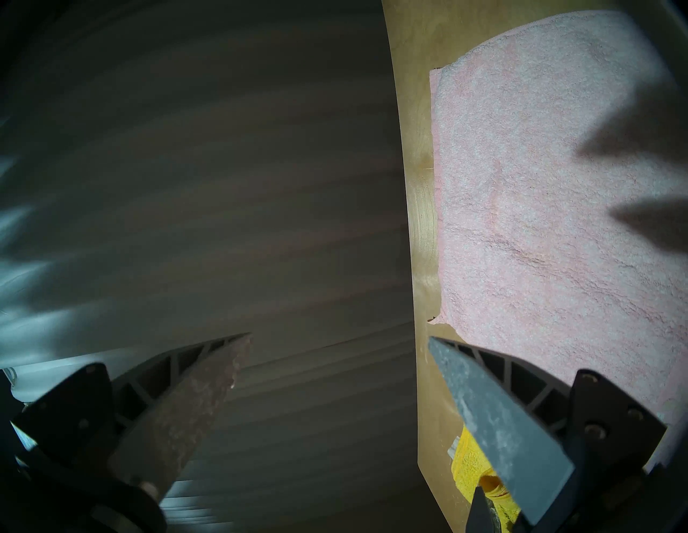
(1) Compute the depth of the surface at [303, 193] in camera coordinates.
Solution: Approximately 0.898 metres
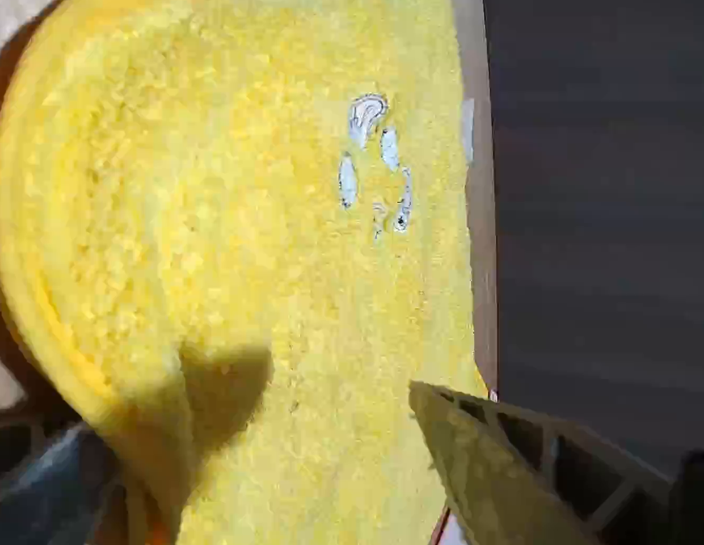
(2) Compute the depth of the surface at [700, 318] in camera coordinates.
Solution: Approximately 1.036 metres
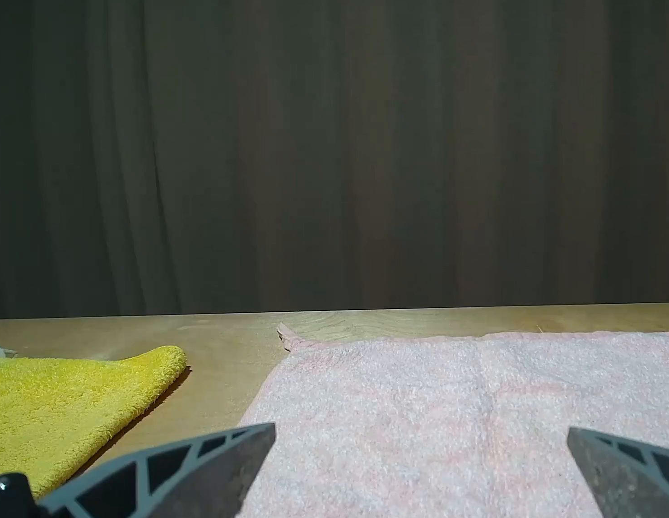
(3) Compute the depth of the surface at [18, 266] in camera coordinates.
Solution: Approximately 1.217 metres
